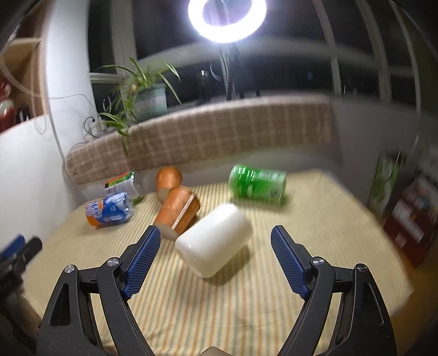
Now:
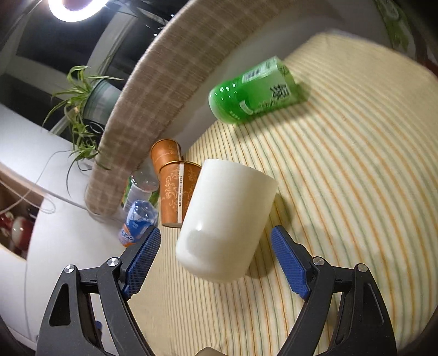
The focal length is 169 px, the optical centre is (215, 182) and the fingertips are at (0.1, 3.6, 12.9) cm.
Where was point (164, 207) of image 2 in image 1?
[165, 212]
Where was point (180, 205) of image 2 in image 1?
[179, 219]
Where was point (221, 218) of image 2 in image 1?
[224, 234]
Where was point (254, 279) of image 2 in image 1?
[211, 285]
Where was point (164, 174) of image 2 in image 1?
[177, 193]
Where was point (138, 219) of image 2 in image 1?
[120, 206]
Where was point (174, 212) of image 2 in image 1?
[173, 220]
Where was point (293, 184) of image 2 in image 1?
[256, 243]
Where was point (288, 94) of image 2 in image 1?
[278, 198]
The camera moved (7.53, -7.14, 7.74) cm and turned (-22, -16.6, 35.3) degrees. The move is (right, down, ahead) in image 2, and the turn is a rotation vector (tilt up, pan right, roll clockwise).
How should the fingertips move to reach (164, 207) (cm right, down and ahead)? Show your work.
In image 1: (165, 212)
Lens distortion: small
Without the rotation = (165, 212) rotated by (22, 16.6, -35.3) degrees = (219, 158)
Disparity in x = 219 - 164 = 55 px
Pixels from centre = 219 - 215 = 4 px
Depth = (focal length * move right - pixels from centre * move ahead) / disparity = (169 * 7.53 - 4 * 7.74) / 55 = (1272.57 - 30.96) / 55 = 1241.61 / 55 = 22.6 cm
Right of the camera ~ -7.1 cm
Down from the camera ~ 3.5 cm
Offset = (right, down, depth) - fingertips = (-7.1, 3.5, 22.6) - (0.1, 3.6, 12.9) = (-7.2, -0.1, 9.7) cm
Would the fingertips close on that exact spot? no
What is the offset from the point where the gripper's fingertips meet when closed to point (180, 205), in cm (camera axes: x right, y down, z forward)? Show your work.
In image 1: (179, 219)
Lens distortion: small
Without the rotation = (179, 219) rotated by (22, 16.6, -35.3) degrees = (234, 156)
Disparity in x = 234 - 180 = 54 px
Pixels from centre = 234 - 215 = 19 px
Depth = (focal length * move right - pixels from centre * move ahead) / disparity = (169 * 7.53 - 19 * 7.74) / 54 = (1272.57 - 147.06) / 54 = 1125.51 / 54 = 20.8 cm
Right of the camera ~ -4.4 cm
Down from the camera ~ 3.0 cm
Offset = (right, down, depth) - fingertips = (-4.4, 3.0, 20.8) - (0.1, 3.6, 12.9) = (-4.5, -0.6, 7.9) cm
Would the fingertips close on that exact spot? no
